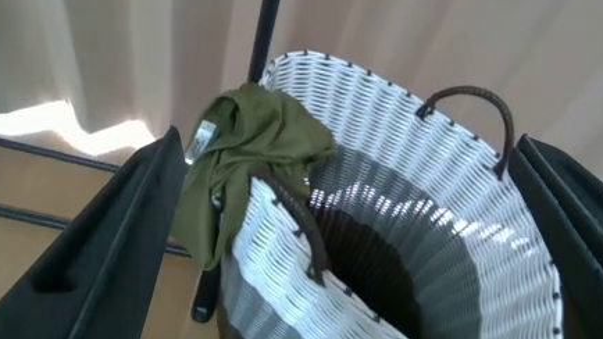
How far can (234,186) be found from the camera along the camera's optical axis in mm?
466

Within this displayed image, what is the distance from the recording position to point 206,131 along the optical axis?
0.464 metres

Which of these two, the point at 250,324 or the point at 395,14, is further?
the point at 395,14

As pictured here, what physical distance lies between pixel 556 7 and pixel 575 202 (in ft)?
2.363

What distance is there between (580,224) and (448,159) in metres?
0.541

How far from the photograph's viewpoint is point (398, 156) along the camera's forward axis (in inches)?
28.48

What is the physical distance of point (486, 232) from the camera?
0.619 meters

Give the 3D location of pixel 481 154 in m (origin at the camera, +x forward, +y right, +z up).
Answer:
(0.610, 0.247, 0.020)

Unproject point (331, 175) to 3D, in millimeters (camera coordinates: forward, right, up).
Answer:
(807, 54, -11)

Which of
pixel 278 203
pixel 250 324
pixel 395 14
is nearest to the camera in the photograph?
pixel 278 203

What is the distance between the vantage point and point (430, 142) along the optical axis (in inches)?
26.44

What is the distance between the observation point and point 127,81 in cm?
92.9

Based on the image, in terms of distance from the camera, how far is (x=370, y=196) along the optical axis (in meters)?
0.790

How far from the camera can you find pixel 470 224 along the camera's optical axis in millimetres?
643

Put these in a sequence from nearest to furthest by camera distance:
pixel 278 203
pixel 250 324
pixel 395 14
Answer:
pixel 278 203 < pixel 250 324 < pixel 395 14

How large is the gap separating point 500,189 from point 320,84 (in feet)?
1.028

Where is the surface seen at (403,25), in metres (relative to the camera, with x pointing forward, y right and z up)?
(0.823, 0.188, 0.264)

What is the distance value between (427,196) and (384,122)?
134 mm

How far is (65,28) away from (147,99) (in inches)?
8.27

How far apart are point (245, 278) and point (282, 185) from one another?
175mm

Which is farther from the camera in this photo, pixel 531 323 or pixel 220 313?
pixel 220 313

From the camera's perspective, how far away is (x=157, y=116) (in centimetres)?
101.5

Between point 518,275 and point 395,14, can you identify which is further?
point 395,14
